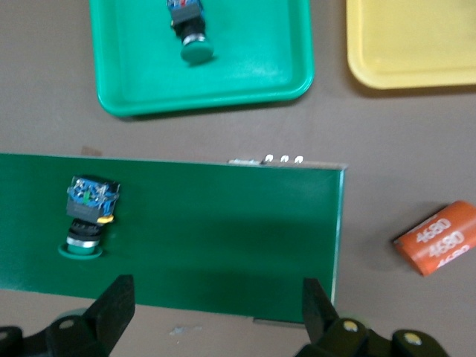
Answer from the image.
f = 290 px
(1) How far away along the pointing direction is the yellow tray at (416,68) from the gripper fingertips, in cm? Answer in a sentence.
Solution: To be level with the yellow tray at (416,68), the gripper must still advance 17.1 cm.
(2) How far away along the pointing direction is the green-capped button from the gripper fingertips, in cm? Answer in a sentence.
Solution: To be level with the green-capped button, the gripper must still advance 11.7 cm.
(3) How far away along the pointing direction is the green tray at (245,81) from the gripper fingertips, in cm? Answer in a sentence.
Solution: To be level with the green tray at (245,81), the gripper must still advance 19.6 cm.
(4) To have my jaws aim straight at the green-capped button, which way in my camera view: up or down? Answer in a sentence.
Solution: In image space, the end effector points at the green-capped button after moving up.
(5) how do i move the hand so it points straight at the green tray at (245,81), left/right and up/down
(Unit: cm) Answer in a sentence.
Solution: Aligning the claw with the green tray at (245,81) in the gripper frame takes 2.0 cm right and 15.5 cm up.
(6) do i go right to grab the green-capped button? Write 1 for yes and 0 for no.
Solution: 0
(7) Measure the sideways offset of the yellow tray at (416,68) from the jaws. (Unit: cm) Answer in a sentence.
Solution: With respect to the gripper tips, the lateral displacement of the yellow tray at (416,68) is 20.8 cm right.
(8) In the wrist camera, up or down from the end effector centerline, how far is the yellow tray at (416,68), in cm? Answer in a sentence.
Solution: To bring the jaws onto the yellow tray at (416,68) vertically in the wrist view, the gripper should travel 16.5 cm up.
